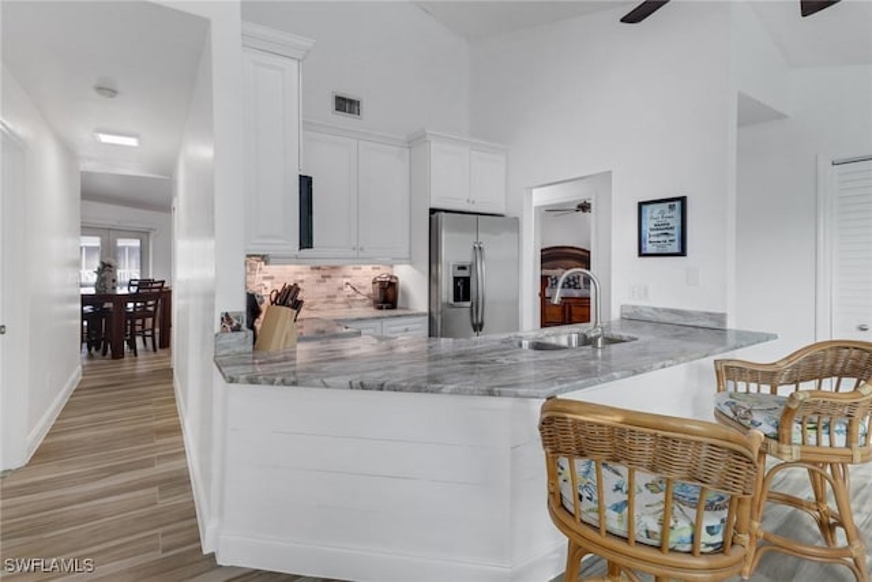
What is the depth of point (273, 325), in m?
2.252
